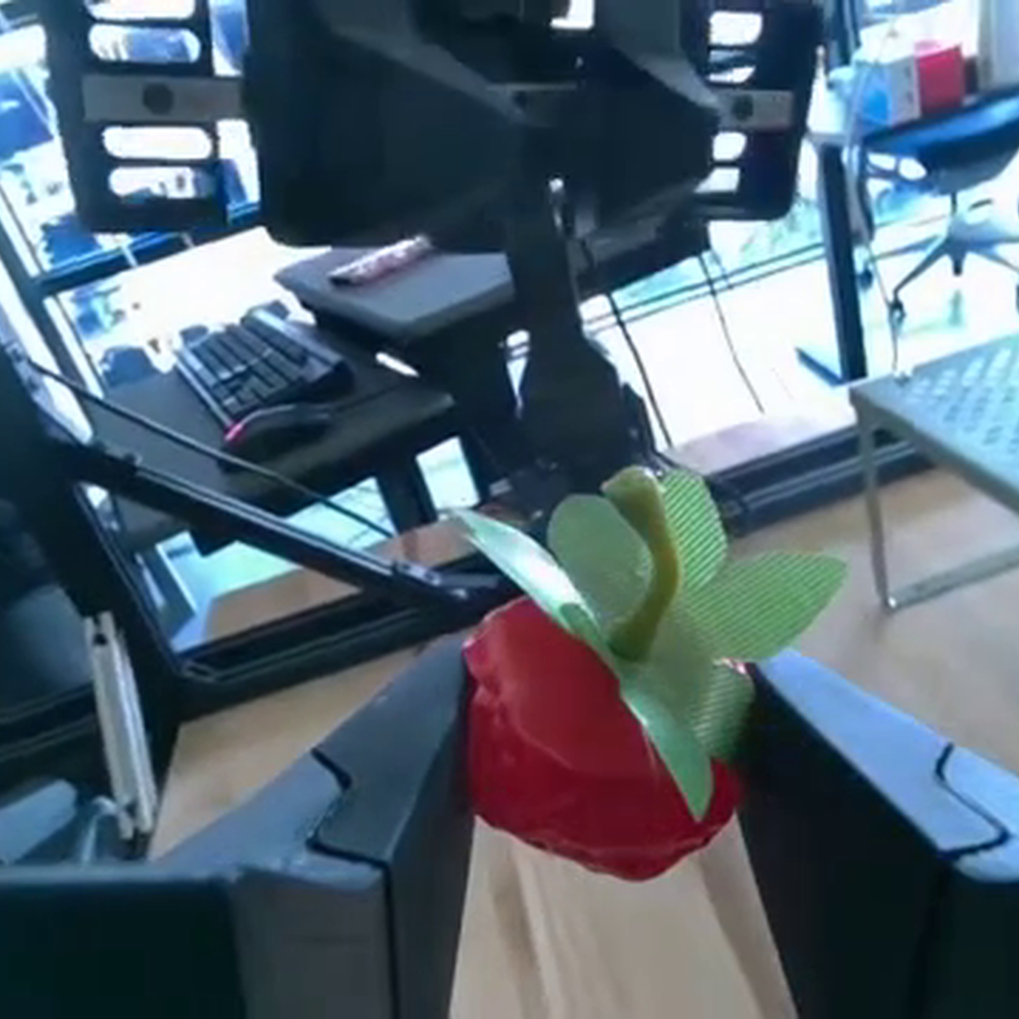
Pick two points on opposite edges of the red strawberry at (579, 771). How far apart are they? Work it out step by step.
Actual size ≈ 2.7 cm
Opposite edges: (474, 681), (680, 858)
Size in the image = √((680 − 474)² + (858 − 681)²) = 272 px
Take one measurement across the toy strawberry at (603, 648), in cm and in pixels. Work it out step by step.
Actual size ≈ 4.3 cm
Opposite edges: (516, 837), (684, 474)
Size in the image = √((684 − 516)² + (837 − 474)²) = 400 px
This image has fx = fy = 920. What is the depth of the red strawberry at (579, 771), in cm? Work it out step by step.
Depth = focal length × actual size / size in the image = 920 × 2.7 / 272 = 9.1 cm
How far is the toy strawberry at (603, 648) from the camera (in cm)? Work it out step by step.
Depth = focal length × actual size / size in the image = 920 × 4.3 / 400 = 9.9 cm
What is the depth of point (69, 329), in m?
3.47
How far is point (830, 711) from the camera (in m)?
0.08
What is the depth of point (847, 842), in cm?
7.2
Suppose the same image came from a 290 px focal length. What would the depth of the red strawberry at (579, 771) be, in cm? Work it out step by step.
Depth = focal length × actual size / size in the image = 290 × 2.7 / 272 = 2.9 cm
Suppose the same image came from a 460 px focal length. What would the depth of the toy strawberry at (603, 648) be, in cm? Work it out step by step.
Depth = focal length × actual size / size in the image = 460 × 4.3 / 400 = 4.9 cm
